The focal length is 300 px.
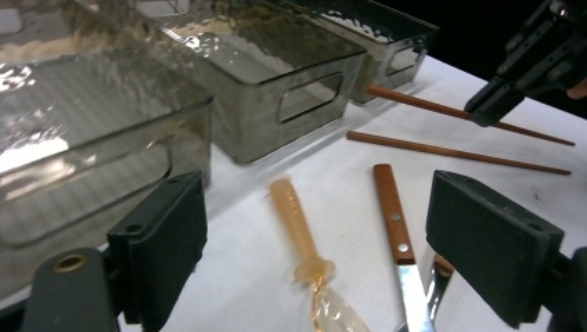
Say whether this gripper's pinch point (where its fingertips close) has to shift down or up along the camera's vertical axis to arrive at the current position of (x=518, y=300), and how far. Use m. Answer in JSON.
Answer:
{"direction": "down", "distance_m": 0.022}

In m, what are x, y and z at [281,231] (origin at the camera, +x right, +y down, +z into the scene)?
(-0.008, 0.046, 0.211)

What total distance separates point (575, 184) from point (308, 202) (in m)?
0.30

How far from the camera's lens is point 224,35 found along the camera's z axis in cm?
44.2

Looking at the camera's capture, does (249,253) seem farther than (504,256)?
Yes

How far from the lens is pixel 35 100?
267mm

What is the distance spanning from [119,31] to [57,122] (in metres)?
0.09

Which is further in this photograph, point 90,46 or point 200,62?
point 90,46

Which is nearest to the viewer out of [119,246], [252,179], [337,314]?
[119,246]

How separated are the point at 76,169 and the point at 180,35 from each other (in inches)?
13.26

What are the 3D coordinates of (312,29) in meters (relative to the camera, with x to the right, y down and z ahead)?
(0.020, -0.149, 0.326)

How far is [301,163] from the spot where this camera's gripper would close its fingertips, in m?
0.15

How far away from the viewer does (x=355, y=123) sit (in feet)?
1.09

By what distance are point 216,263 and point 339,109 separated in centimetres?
20.3

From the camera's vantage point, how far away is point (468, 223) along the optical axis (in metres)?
0.08

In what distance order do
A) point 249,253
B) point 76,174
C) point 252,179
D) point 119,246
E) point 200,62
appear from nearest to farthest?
point 119,246
point 76,174
point 249,253
point 200,62
point 252,179

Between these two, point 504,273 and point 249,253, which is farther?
point 249,253

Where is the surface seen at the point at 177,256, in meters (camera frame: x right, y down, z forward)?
(-0.029, 0.023, 0.076)

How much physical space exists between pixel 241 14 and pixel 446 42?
507 mm

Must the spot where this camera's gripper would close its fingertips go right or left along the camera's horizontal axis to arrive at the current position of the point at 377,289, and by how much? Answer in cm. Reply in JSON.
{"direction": "right", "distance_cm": 4.4}

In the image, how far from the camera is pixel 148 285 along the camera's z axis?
0.209ft

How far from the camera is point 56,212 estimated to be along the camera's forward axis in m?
0.17

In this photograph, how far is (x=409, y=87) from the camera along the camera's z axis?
1.394 ft

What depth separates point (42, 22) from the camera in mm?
303

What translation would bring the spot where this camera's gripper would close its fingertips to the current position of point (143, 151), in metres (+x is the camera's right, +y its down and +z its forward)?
(-0.091, -0.016, 0.048)

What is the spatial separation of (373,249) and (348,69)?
163 millimetres

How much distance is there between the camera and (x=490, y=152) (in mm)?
337
